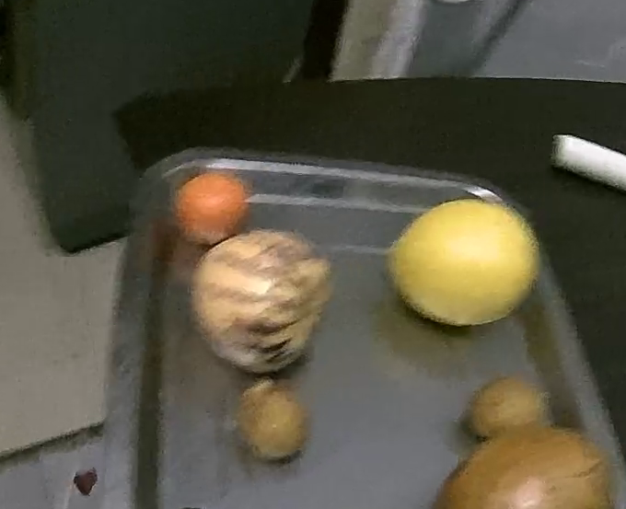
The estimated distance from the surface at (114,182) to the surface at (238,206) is 99.7 centimeters.
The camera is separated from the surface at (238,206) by 32.0 centimeters.
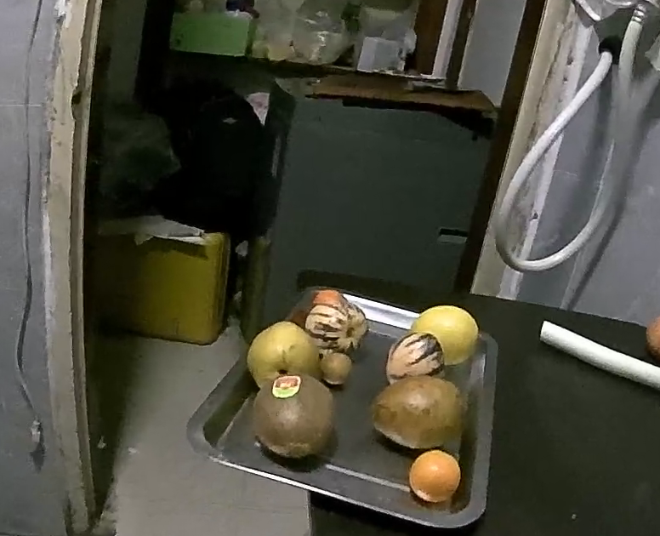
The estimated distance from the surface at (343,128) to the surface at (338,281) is 67.1 centimeters.
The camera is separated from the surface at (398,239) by 143.9 centimeters.
